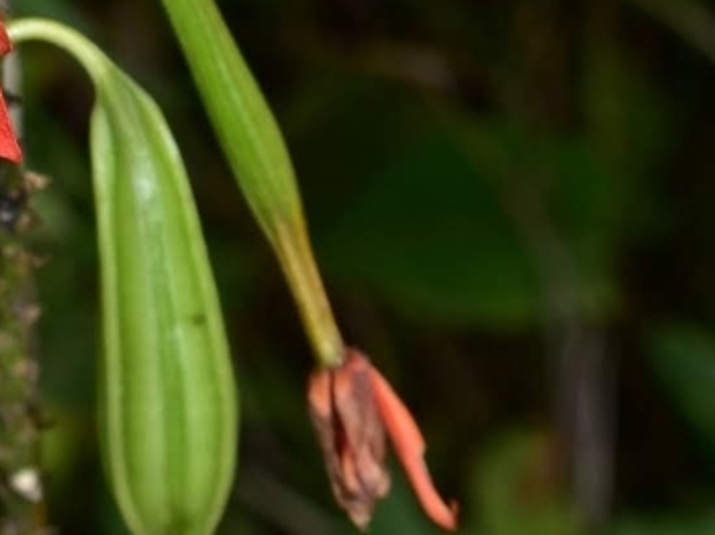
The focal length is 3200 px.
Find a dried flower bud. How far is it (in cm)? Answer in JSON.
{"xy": [366, 435], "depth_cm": 20.9}
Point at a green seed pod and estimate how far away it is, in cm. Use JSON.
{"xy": [160, 401], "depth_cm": 20.9}
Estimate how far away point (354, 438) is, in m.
0.209
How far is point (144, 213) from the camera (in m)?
0.208
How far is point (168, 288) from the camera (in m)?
0.209
